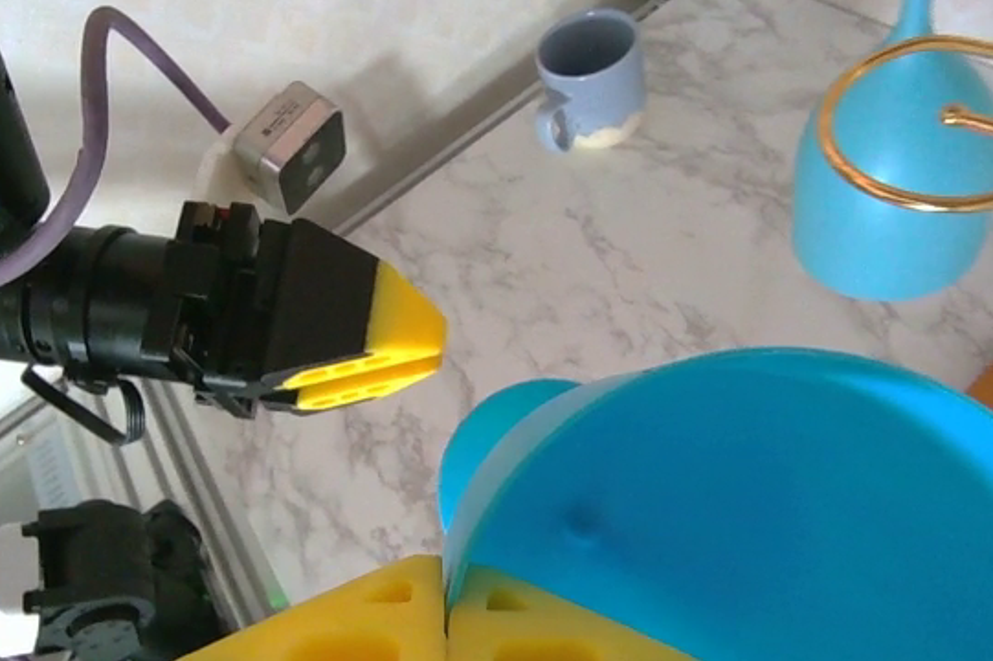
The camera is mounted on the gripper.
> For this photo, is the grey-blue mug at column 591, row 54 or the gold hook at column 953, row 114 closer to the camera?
The gold hook
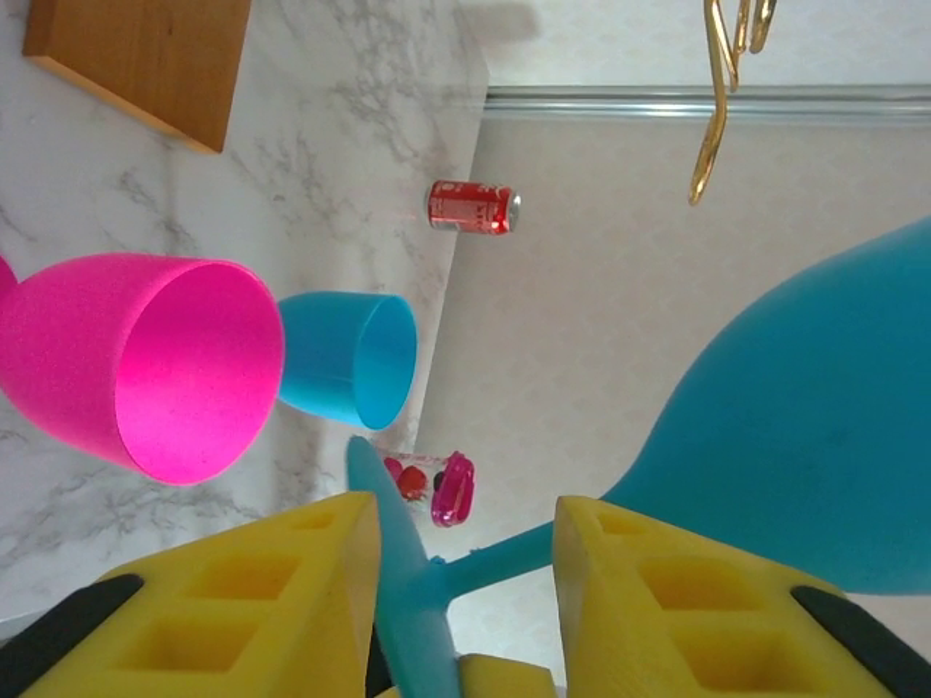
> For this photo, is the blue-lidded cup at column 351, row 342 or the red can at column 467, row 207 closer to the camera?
The blue-lidded cup
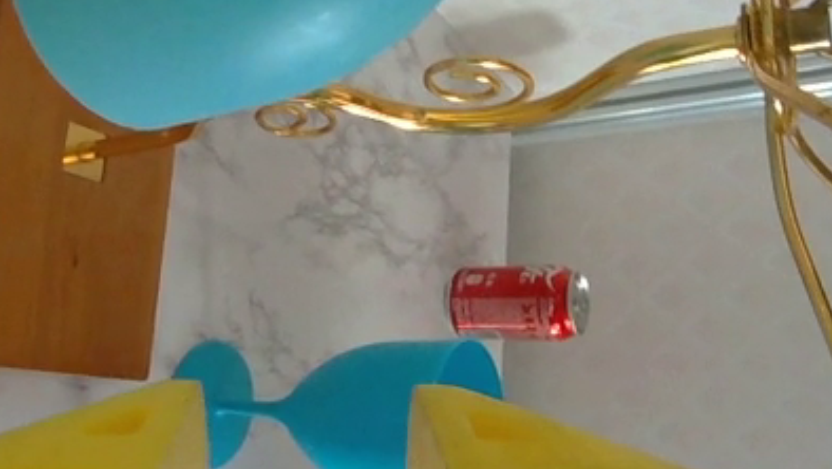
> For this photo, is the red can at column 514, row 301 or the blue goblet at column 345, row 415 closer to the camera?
The blue goblet
